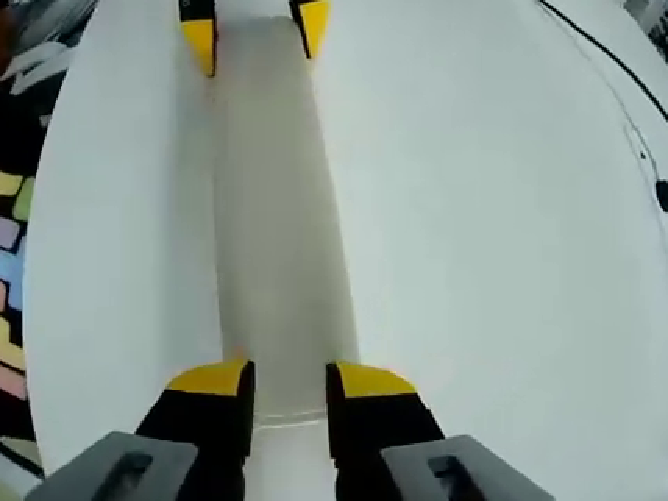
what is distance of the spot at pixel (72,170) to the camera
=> 6.6 inches
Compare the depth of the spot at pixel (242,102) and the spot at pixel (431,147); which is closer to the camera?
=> the spot at pixel (242,102)
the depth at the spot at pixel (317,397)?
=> 5.1 inches
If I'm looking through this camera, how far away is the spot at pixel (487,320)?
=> 6.9 inches
